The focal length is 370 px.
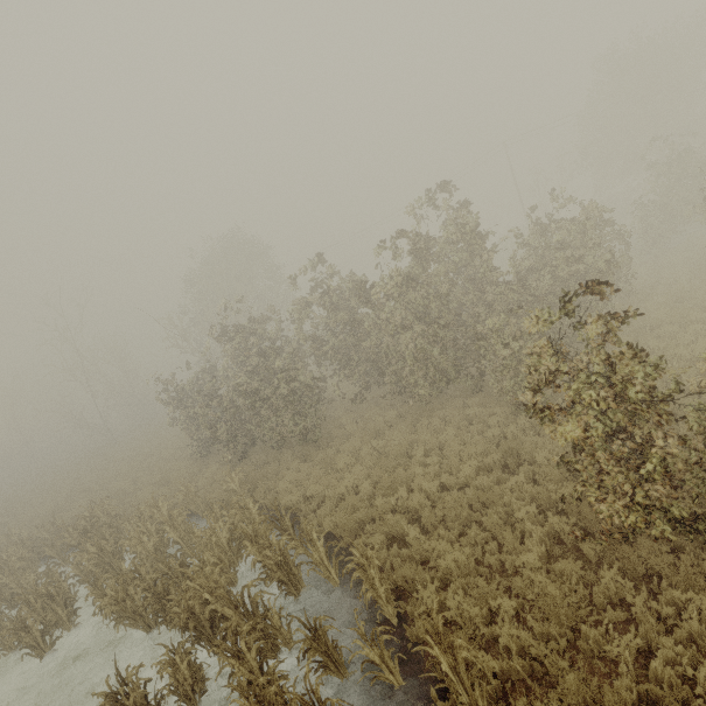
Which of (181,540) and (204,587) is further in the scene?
(181,540)

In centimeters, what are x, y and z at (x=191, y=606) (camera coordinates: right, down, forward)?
(-336, 531, 784)

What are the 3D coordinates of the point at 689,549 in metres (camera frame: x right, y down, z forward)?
(5.27, 3.08, 5.77)

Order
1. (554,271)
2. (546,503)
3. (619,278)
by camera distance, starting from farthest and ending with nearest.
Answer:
1. (619,278)
2. (554,271)
3. (546,503)

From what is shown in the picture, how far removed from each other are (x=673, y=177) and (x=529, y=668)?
26.3 metres

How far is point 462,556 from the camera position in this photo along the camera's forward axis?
6.86 m

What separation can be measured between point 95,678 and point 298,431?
8550 mm

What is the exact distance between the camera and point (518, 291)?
13077mm

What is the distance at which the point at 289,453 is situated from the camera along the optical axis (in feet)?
50.4

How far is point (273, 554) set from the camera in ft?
27.9

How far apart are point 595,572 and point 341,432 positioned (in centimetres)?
1012

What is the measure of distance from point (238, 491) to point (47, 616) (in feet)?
19.2

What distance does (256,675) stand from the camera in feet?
19.3

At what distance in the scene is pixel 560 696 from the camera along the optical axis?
4.49 m

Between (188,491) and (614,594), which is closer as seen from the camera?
(614,594)

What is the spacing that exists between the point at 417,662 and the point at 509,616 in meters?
1.69

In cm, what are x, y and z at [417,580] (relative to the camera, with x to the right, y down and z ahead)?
(131, 464, 755)

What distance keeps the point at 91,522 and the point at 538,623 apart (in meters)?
16.0

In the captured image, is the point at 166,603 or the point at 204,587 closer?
the point at 204,587

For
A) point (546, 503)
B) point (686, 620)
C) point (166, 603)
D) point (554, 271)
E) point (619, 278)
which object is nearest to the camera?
point (686, 620)

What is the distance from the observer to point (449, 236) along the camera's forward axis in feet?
40.8

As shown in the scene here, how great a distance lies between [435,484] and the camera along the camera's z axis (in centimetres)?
969

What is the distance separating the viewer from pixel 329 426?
663 inches
